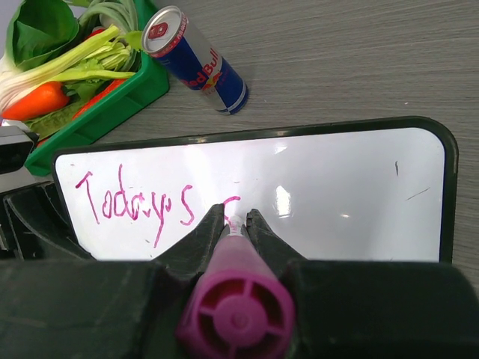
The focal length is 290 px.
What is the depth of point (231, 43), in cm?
41.6
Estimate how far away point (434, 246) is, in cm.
15.6
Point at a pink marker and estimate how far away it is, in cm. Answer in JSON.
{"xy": [236, 307], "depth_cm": 4.9}
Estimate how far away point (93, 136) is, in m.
0.498
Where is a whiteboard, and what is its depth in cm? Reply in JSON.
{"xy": [337, 172], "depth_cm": 16.4}
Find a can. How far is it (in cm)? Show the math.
Position in the image: (198, 63)
Endpoints: (151, 19), (241, 108)
Span in the image = √((241 - 151)² + (108 - 19)²) = 127 px
Physical span ≈ 13.9 cm
Distance from the camera = focal length · physical span / span in the image = 290 · 13.9 / 127 = 31.7 cm
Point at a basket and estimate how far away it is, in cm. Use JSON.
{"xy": [112, 105], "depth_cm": 43.8}
